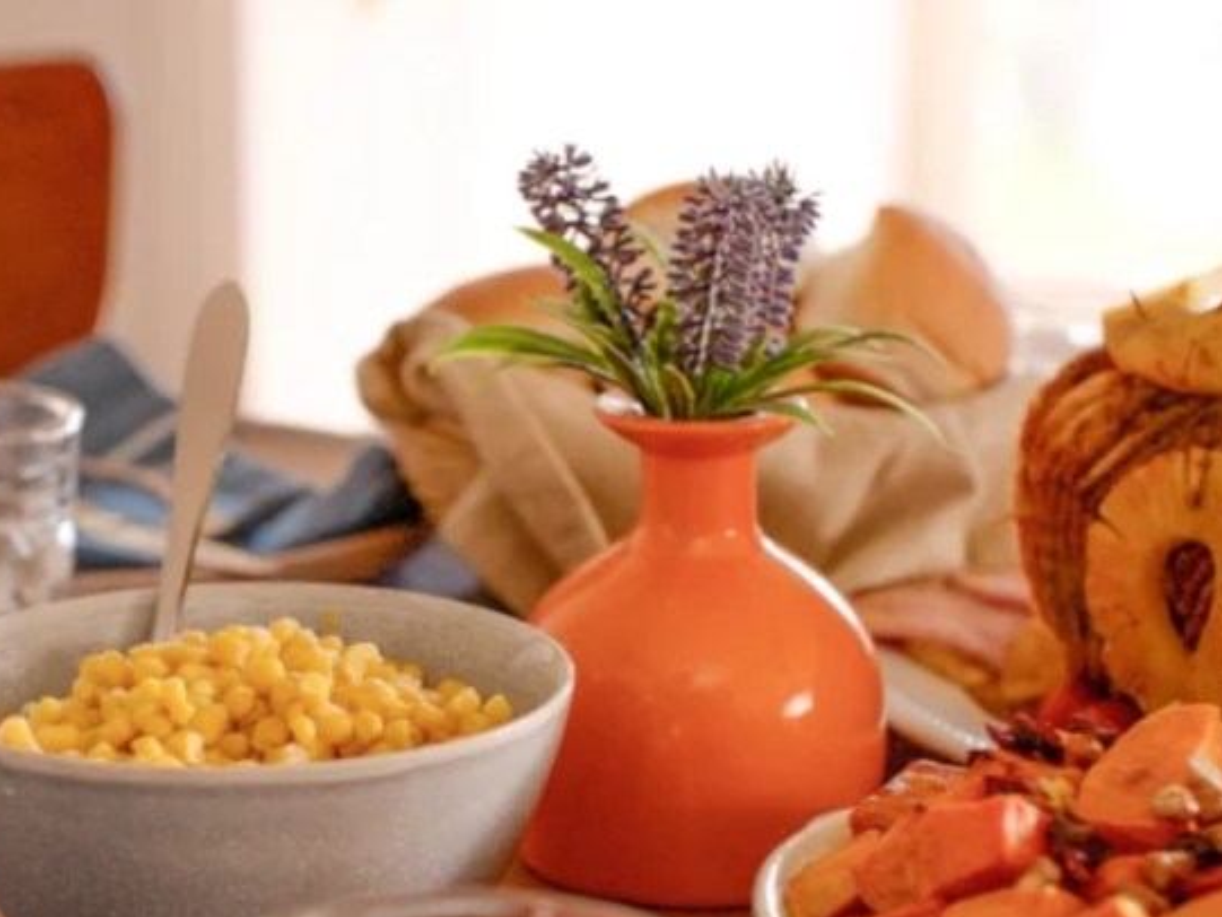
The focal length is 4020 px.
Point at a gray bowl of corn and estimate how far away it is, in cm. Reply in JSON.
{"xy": [229, 764], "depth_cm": 100.6}
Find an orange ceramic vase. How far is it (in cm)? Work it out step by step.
Position in the image: (701, 687)
Edges: (674, 904), (730, 423)
Size in the image = sqrt((730 - 674)^2 + (904 - 423)^2) = 484 px
Physical size: about 13.1 cm
Depth = focal length * physical size / size in the image = 4020 * 13.1 / 484 = 108.8 cm
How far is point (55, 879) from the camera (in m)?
0.993
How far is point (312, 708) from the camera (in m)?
1.012
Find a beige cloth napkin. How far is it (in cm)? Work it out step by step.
Position in the image: (588, 473)
Edges: (385, 430), (1010, 504)
Size in the image = sqrt((1010 - 385)^2 + (504 - 430)^2) = 629 px
Physical size: about 20.2 cm
Depth = focal length * physical size / size in the image = 4020 * 20.2 / 629 = 129.1 cm
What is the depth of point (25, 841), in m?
0.994
